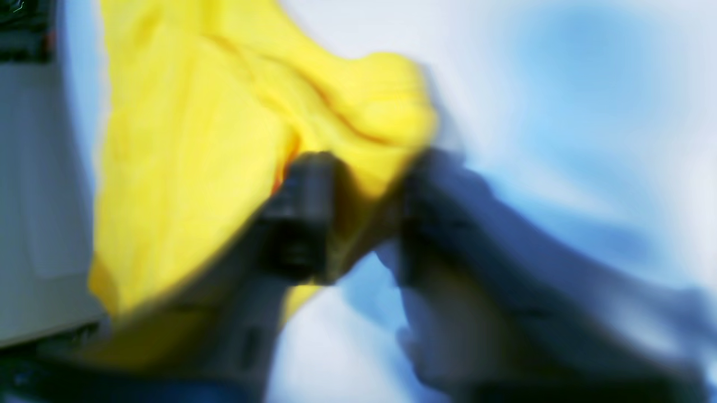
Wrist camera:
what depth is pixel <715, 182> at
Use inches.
roughly 2.4 in
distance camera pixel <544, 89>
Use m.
roughly 0.078 m
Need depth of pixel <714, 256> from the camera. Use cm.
roughly 6.3 cm
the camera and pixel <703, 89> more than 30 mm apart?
yes
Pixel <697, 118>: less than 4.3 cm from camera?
no
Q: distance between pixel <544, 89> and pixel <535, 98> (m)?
roughly 0.003 m
